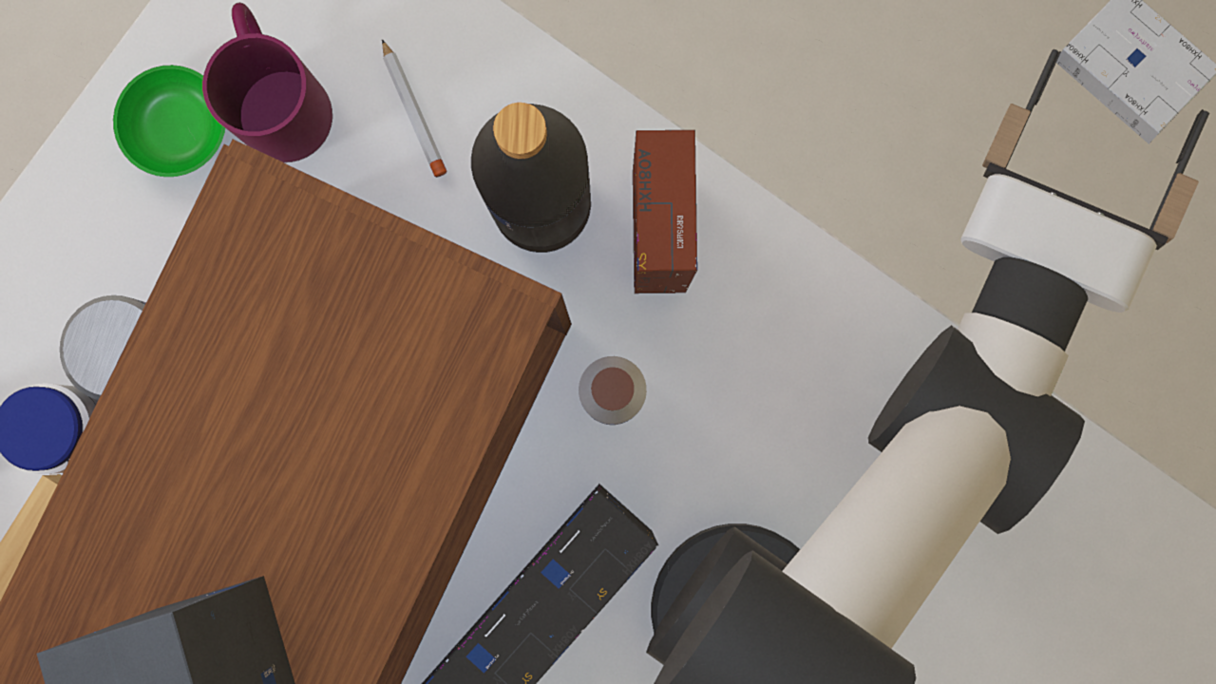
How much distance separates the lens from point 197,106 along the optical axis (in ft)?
4.073

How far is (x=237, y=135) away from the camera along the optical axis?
114.4 centimetres

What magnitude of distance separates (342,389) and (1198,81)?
2.008ft

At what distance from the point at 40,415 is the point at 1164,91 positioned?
795 mm

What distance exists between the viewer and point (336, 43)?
1248 mm

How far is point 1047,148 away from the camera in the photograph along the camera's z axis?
2.158 meters

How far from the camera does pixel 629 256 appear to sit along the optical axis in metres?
1.239

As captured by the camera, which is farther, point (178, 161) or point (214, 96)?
point (178, 161)

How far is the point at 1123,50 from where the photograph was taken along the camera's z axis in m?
1.118

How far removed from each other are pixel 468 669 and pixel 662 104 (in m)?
1.241

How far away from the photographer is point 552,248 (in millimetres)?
1220

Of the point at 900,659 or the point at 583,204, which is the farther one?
the point at 583,204

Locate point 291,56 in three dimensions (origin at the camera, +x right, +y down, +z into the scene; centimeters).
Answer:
(-22.6, -20.3, 116.3)

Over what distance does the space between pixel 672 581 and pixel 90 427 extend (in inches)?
17.14

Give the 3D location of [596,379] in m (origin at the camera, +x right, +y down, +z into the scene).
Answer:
(-0.008, 0.026, 1.132)

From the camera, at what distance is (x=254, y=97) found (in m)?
1.242

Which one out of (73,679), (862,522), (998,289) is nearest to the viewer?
(73,679)
